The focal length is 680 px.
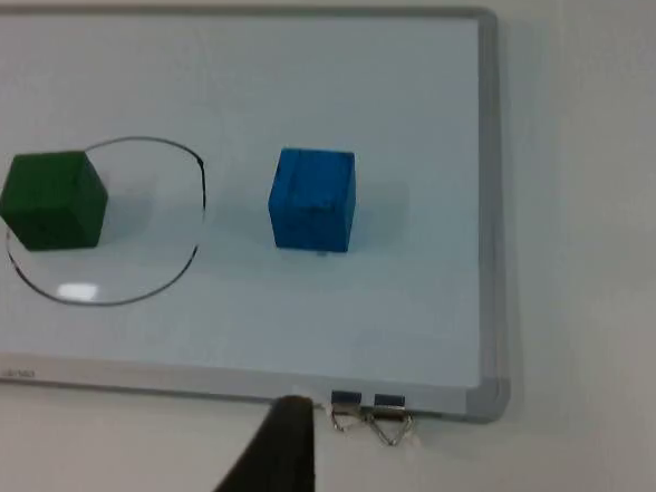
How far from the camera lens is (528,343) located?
0.405m

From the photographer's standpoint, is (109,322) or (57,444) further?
(109,322)

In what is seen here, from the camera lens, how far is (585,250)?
44.2 centimetres

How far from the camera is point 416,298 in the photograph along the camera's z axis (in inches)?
16.73

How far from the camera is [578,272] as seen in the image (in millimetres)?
433

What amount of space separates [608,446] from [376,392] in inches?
5.00

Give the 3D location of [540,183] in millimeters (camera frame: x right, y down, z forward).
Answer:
(149, -44, 479)

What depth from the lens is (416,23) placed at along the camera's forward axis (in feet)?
1.938

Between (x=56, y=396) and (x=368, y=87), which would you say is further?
(x=368, y=87)

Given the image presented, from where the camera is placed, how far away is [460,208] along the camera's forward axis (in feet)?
1.529

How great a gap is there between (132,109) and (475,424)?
0.365 m

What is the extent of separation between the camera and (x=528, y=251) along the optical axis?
44.5cm

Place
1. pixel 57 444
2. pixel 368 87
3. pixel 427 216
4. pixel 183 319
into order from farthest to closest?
pixel 368 87 → pixel 427 216 → pixel 183 319 → pixel 57 444

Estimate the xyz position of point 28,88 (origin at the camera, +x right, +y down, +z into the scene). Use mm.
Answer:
(-252, -133, 584)

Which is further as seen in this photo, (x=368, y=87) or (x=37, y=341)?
(x=368, y=87)

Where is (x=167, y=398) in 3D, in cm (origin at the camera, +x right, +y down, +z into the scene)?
(-9.5, 9.1, 40.4)

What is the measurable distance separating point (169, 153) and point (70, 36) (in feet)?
0.631

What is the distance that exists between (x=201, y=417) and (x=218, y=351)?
41 mm

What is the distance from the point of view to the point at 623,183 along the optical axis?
0.473 m

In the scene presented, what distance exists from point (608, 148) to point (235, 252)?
27.6cm

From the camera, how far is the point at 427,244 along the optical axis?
0.450m

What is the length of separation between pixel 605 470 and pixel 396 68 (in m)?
0.343

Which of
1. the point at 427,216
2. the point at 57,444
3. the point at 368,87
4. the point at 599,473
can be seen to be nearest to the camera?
the point at 599,473
